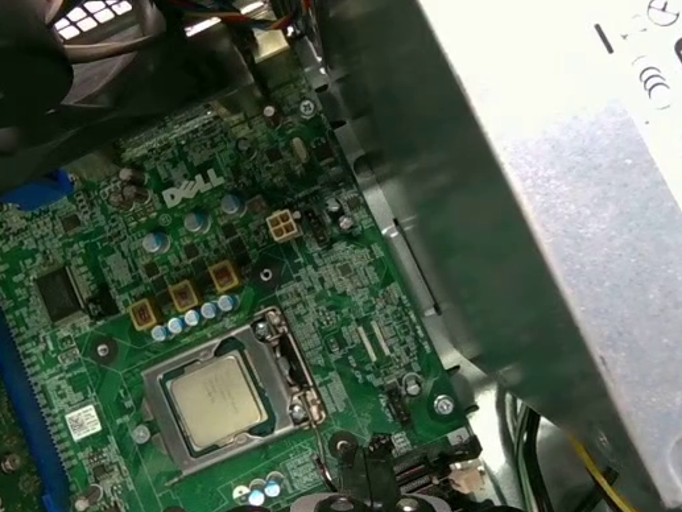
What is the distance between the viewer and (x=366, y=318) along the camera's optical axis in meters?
0.212

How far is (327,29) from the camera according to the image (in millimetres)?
168

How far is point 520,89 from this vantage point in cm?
7.2

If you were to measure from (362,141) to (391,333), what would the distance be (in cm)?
7.9

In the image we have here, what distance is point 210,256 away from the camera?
0.215 meters

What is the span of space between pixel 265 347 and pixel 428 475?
0.261 feet

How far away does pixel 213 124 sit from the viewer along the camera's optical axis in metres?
0.219

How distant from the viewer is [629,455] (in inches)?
2.85

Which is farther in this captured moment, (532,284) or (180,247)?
(180,247)

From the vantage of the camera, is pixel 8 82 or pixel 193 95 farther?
pixel 193 95

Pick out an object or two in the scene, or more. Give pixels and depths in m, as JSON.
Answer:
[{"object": "silver-framed socket", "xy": [296, 382], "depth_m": 0.210}, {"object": "silver power supply", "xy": [544, 190], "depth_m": 0.071}, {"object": "cpu", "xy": [217, 399], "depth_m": 0.207}]

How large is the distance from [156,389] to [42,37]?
0.140 meters

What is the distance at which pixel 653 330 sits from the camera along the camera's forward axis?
0.069 m

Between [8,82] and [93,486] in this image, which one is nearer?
[8,82]

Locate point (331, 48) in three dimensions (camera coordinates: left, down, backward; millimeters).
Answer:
(3, -73, -181)

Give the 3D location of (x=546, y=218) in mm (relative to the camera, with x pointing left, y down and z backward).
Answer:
(-28, -5, -71)

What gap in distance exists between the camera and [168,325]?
0.690ft

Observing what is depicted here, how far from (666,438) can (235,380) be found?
16.4 centimetres
